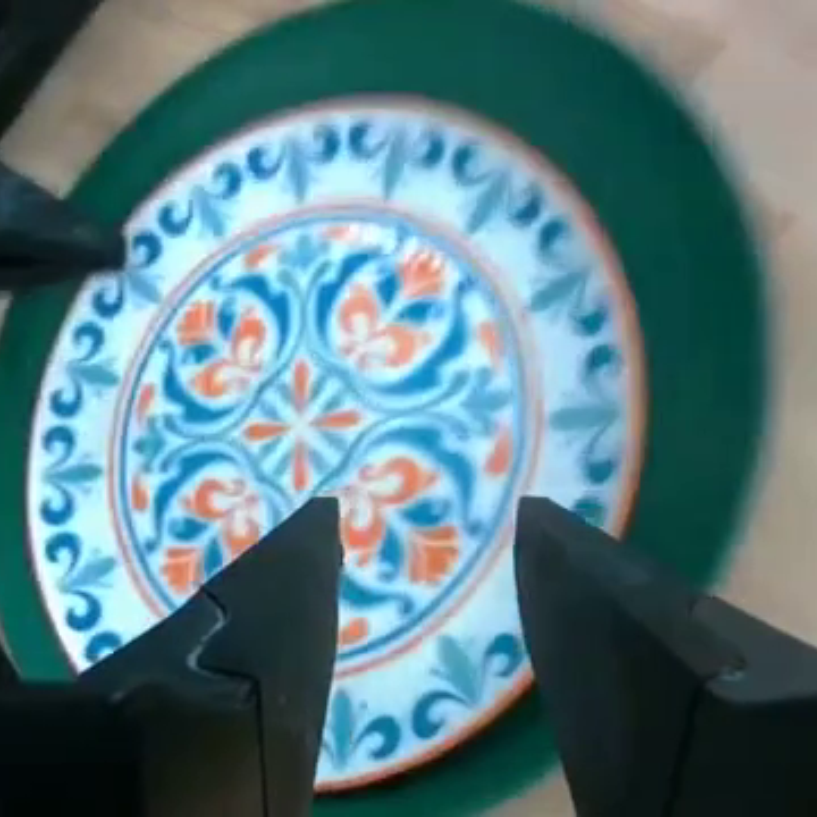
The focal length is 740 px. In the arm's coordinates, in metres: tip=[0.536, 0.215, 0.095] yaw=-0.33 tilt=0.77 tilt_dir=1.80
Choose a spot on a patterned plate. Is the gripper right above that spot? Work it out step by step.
Patterned plate: pixel (357, 339)
Where the gripper would land: (591, 563)
Gap right in the picture ≈ -0.068 m
Gap up in the picture ≈ 0.071 m
Picture right, in the arm's axes = (cos(yaw), sin(yaw)) = (cos(-0.33), sin(-0.33)) = (0.946, -0.324)
Picture up, in the arm's axes = (-sin(yaw), cos(yaw)) = (0.324, 0.946)
Move = gap right × picture right + gap up × picture up = -0.068 × (0.946, -0.324) + 0.071 × (0.324, 0.946) = (-0.041, 0.089) m
Target = tip + move = (0.536, 0.215) + (-0.041, 0.089) = (0.495, 0.304) m
Length of the move = √((-0.041)² + 0.089²) = 0.098 m
Lined up (within 0.02 m)? 0.098 ≥ 0.02, so no
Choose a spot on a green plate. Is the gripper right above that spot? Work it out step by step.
Green plate: pixel (493, 60)
Where the gripper would land: (591, 563)
Gap right in the picture ≈ -0.014 m
Gap up in the picture ≈ 0.144 m
Picture right, in the arm's axes = (cos(yaw), sin(yaw)) = (cos(-0.33), sin(-0.33)) = (0.946, -0.324)
Picture up, in the arm's axes = (-sin(yaw), cos(yaw)) = (0.324, 0.946)
Move = gap right × picture right + gap up × picture up = -0.014 × (0.946, -0.324) + 0.144 × (0.324, 0.946) = (0.033, 0.141) m
Target = tip + move = (0.536, 0.215) + (0.033, 0.141) = (0.569, 0.356) m
Length of the move = √(0.033² + 0.141²) = 0.145 m
Lined up (within 0.02 m)? 0.145 ≥ 0.02, so no
